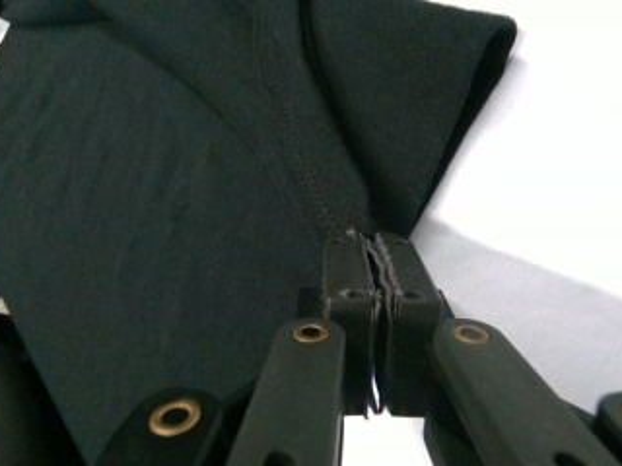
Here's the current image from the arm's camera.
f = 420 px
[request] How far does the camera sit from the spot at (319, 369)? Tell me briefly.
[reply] It's 6.3 centimeters away.
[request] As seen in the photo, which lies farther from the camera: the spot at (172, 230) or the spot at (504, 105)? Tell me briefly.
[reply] My answer is the spot at (172, 230).
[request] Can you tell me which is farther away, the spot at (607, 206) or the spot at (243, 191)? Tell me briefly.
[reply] The spot at (243, 191) is more distant.
